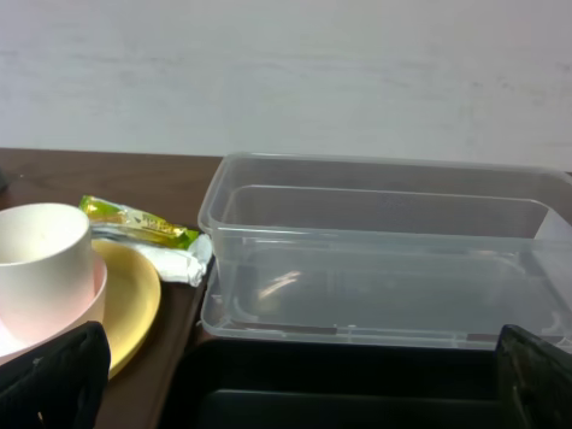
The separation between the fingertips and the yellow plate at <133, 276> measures 280 mm.
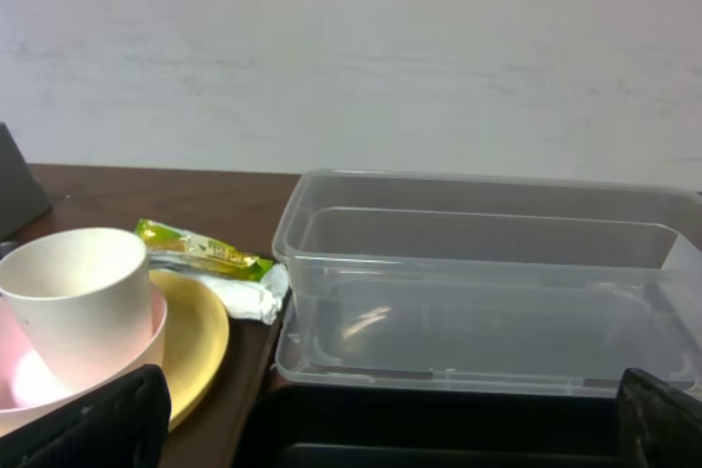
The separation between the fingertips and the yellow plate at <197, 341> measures 256 mm.
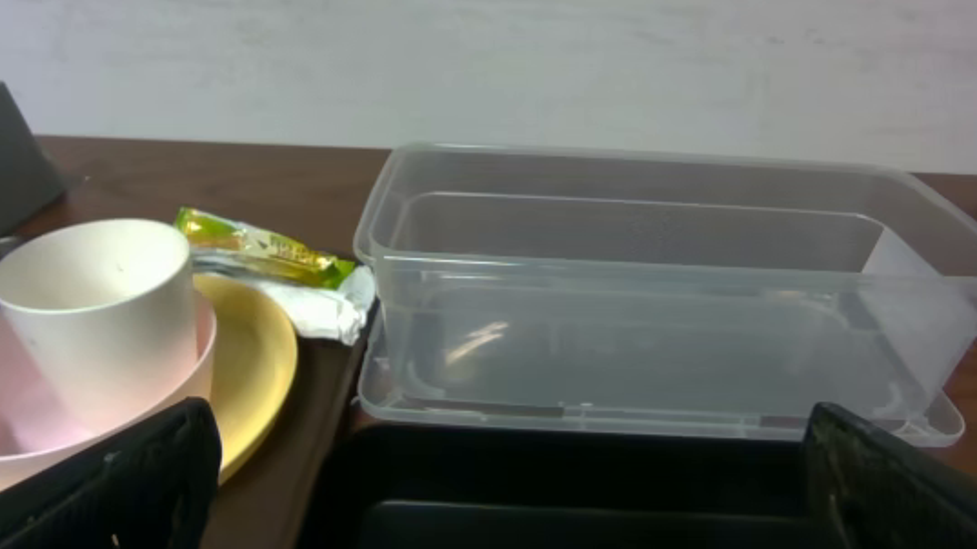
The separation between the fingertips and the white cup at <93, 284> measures 267 mm.
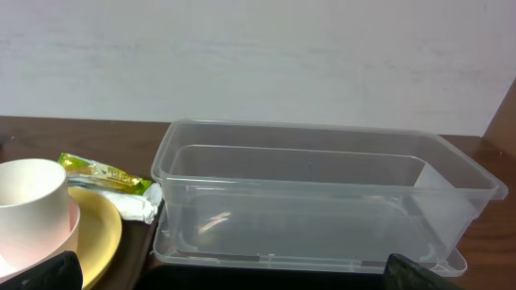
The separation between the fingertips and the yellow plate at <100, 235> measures 256 mm.
